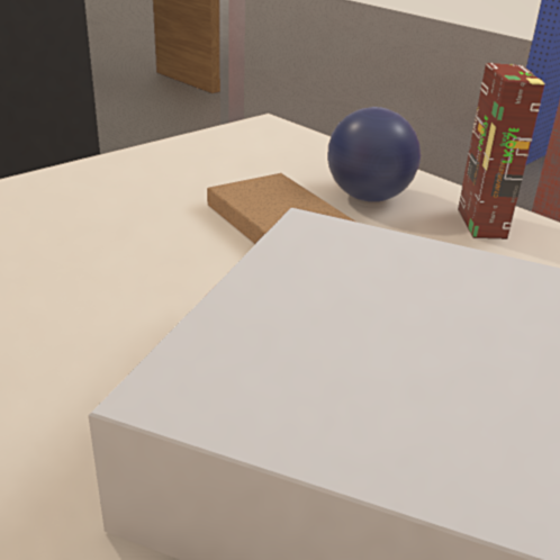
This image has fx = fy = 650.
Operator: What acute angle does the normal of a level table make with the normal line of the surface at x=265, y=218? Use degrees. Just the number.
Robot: 0
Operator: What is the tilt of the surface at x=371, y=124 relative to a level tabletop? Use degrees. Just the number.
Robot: 32
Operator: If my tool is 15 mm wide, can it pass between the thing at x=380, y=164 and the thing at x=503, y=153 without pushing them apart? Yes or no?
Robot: Yes
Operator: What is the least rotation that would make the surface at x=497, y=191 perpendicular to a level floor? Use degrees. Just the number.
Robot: 0
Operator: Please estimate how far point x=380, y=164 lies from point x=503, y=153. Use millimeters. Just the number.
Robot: 80
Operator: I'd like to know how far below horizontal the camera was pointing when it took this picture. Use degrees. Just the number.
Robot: 32
